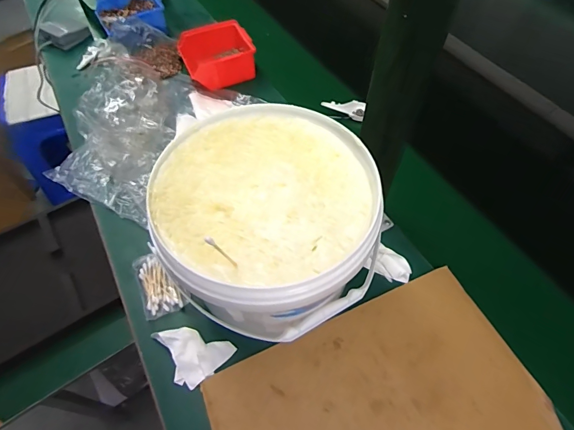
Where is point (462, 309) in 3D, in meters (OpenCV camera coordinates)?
(0.228, 0.123, 0.472)

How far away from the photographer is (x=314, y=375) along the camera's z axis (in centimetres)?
42.4

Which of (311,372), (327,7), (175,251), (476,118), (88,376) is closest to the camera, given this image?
(175,251)

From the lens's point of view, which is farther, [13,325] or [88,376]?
[88,376]

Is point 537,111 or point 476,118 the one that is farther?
point 476,118

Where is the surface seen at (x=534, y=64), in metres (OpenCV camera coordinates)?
(1.546, -0.941, 2.262)

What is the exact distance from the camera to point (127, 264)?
51.4cm

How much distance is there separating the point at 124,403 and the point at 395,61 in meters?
1.176

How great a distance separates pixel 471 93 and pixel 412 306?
3.605 ft

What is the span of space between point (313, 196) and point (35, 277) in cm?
67.4

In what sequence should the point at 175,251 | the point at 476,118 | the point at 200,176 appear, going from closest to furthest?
the point at 175,251
the point at 200,176
the point at 476,118

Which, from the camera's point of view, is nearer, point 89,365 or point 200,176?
point 200,176

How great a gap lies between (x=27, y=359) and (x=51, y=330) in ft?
0.199

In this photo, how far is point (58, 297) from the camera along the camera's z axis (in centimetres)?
70.8

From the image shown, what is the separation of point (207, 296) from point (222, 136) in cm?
19.3

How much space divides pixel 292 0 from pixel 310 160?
1676 mm

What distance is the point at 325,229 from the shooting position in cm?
35.0

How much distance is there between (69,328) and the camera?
0.700 metres

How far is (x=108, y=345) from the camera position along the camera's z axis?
2.327 feet

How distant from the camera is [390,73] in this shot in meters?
0.353

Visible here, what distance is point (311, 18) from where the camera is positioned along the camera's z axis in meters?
1.773

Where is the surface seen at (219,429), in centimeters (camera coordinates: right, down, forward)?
(-7.4, 23.5, 39.8)

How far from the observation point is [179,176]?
0.379 metres
